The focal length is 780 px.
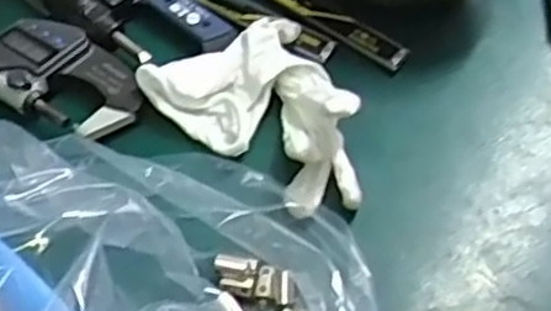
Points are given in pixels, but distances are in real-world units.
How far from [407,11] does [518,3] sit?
0.07 meters

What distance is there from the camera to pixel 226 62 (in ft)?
1.33

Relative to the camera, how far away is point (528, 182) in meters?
0.39

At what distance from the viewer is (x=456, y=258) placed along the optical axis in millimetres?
362

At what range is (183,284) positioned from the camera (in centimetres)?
32.0

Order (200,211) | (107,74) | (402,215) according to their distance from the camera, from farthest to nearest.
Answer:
(107,74)
(402,215)
(200,211)

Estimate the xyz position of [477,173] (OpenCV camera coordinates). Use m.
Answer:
(0.099, 0.008, 0.389)

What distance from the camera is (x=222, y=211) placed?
0.33 metres

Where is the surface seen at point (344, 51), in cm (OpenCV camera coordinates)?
(3.8, -5.8, 42.9)

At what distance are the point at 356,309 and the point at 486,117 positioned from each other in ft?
0.47

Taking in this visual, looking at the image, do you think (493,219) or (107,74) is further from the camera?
(107,74)

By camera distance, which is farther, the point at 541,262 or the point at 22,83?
the point at 22,83

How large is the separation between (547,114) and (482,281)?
108mm

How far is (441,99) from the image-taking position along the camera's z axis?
40.5 cm

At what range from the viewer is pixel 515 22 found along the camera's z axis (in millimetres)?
445

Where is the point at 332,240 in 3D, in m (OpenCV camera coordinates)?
(0.023, 0.034, 0.324)

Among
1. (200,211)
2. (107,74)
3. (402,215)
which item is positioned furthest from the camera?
(107,74)

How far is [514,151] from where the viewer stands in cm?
39.8

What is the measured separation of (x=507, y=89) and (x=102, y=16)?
0.22 metres

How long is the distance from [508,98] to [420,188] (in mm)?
78

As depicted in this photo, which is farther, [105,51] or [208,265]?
[105,51]

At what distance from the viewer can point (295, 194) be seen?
36.7 centimetres

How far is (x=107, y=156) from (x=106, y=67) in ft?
0.29
